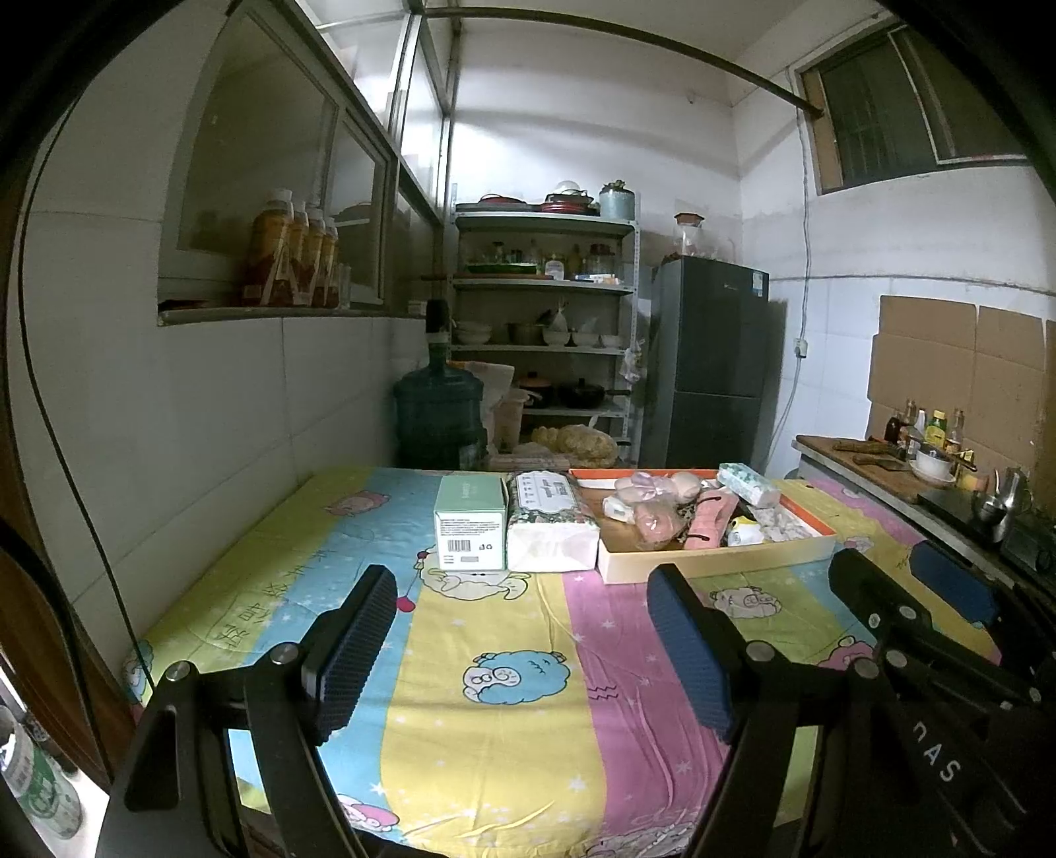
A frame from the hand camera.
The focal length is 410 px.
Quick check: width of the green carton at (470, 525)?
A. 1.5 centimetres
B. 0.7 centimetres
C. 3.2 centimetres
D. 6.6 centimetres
D. 6.6 centimetres

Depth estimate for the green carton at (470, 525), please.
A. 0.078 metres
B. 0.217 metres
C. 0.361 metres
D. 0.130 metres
C. 0.361 metres

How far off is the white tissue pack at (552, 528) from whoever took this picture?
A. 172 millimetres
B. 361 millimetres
B. 361 millimetres

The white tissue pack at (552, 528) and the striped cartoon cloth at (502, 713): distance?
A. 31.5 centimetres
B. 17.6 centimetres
B. 17.6 centimetres

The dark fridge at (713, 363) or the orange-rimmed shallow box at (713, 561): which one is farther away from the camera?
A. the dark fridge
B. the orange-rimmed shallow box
A. the dark fridge

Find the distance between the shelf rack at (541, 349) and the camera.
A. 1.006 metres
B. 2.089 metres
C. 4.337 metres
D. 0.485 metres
B. 2.089 metres

